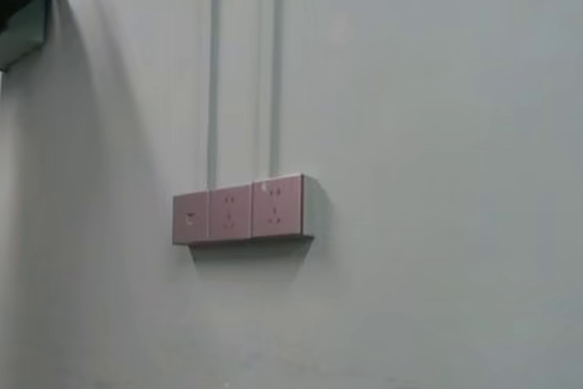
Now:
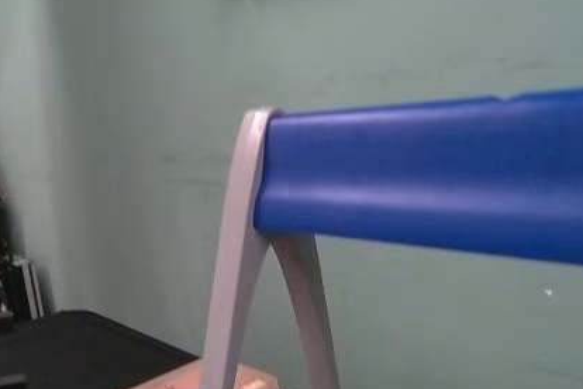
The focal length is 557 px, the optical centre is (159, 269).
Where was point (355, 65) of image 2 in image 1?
[277, 351]
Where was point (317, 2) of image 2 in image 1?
[250, 292]
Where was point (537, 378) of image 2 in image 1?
out of view
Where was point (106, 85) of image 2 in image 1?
[56, 303]
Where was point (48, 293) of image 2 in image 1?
out of view
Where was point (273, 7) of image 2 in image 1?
[214, 285]
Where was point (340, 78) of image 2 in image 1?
[264, 357]
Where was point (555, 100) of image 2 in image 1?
out of view
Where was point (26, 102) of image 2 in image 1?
out of view
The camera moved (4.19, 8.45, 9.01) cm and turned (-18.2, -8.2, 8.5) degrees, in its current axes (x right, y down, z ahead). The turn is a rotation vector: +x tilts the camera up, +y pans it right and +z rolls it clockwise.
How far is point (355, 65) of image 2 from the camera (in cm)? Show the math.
In image 1: (277, 351)
Lens distortion: small
With the camera's turn undone = (277, 351) rotated by (18.2, 8.2, -8.5) degrees = (363, 147)
Shift in y = 147 − 65 = 82 px
Pixels from centre = 147 − 269 = -122 px
Depth = (focal length × move down − pixels from centre × move ahead) / shift = (557 × 8.45 − (-122) × 9.01) / 82 = (4706.65 − (-1099.22)) / 82 = 5805.87 / 82 = 70.8 cm
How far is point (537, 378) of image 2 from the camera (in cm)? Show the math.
In image 1: out of view, so can't triangulate
Depth ≈ 60.5 cm
